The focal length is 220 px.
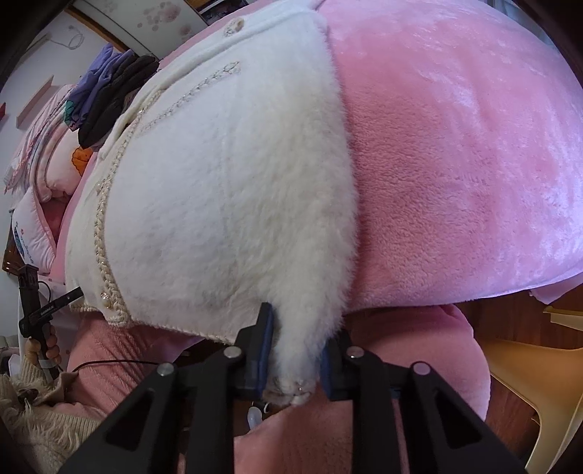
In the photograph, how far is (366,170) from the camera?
90mm

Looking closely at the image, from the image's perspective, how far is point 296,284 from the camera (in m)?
0.095

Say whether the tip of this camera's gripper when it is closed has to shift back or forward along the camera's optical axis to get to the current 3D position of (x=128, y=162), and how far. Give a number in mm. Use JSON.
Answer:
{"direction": "forward", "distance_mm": 37}

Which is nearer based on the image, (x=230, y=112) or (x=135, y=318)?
(x=230, y=112)

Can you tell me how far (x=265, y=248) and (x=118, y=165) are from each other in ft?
0.717

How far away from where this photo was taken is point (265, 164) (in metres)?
0.097

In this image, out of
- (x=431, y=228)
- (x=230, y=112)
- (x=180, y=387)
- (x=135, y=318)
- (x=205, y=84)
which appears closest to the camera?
(x=180, y=387)

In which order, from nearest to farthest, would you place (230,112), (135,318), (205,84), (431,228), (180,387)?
(180,387) → (431,228) → (230,112) → (205,84) → (135,318)

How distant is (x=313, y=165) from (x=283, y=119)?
1.14 inches

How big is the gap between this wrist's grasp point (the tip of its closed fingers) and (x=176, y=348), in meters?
0.458

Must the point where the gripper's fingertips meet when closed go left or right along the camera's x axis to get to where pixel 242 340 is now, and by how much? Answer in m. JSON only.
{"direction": "left", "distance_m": 0.022}

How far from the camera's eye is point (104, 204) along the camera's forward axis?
170 millimetres

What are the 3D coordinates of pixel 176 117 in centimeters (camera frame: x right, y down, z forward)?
(-9.3, -10.8, 13.8)

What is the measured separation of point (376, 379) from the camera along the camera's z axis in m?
0.061

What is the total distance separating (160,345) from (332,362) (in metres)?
0.484

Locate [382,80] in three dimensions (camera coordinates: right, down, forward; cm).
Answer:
(4.8, -9.1, 8.5)

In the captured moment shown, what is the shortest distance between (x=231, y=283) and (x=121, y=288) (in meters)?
0.148

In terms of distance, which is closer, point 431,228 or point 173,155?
point 431,228

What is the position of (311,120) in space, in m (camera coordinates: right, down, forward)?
(0.009, -0.060, 0.089)

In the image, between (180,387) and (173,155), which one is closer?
(180,387)

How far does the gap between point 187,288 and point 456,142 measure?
0.171 m

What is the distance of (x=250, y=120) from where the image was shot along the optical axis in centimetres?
9.9

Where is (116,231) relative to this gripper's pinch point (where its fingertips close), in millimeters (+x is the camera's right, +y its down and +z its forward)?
(-155, -54, 22)

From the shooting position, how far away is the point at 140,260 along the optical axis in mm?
144

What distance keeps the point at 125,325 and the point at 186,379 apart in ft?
0.694

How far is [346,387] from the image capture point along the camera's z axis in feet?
0.211

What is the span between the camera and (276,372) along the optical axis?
8.8 centimetres
